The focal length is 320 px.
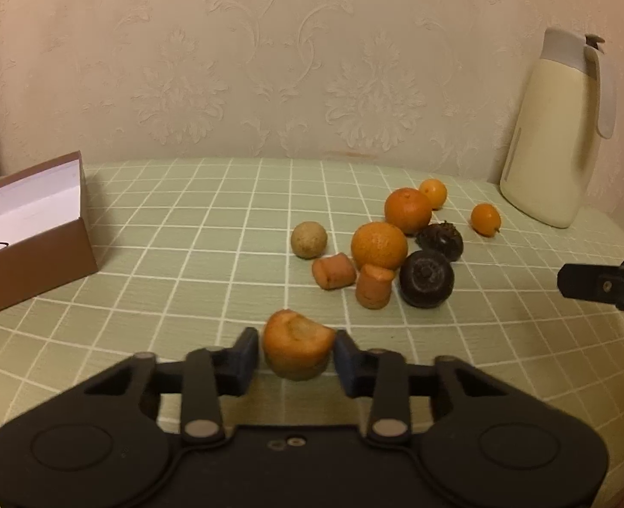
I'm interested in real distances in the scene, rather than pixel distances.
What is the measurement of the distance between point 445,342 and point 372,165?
0.287 metres

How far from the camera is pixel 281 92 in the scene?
1.241 ft

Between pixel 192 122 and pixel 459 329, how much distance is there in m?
0.399

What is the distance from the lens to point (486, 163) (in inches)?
17.39

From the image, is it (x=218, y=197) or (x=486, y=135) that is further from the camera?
(x=486, y=135)

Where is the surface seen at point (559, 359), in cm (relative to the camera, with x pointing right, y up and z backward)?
(18.0, -7.4, -16.9)

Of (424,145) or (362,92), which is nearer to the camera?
(362,92)

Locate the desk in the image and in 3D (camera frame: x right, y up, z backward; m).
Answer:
(176,244), at (-0.107, 0.008, -0.237)

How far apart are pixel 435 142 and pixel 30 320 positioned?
50.9cm

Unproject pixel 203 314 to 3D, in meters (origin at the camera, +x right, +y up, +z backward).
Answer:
(-0.065, -0.036, -0.182)

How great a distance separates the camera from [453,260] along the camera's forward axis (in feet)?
0.813

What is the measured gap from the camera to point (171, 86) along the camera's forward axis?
356mm

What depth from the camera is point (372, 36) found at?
1.104 ft

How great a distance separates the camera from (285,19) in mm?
320

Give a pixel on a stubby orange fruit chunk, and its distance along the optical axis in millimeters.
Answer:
(295, 346), 143 millimeters

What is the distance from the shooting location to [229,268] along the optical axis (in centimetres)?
22.1

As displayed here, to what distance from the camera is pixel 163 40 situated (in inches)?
12.45

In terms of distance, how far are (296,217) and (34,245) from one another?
0.714 ft

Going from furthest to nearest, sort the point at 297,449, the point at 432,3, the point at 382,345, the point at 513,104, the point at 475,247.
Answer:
the point at 513,104, the point at 432,3, the point at 475,247, the point at 382,345, the point at 297,449
